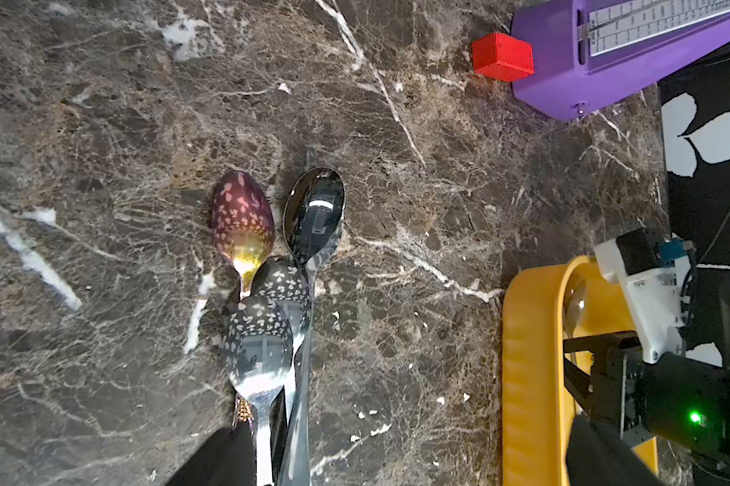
Query: need to line the fingers up with the small red block, which way, left or right? Answer in JSON.
Result: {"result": "right"}
Query: How far away along the pointing direction is the small red block from the gripper fingertips? (in m) Answer in JSON.
Result: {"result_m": 0.358}
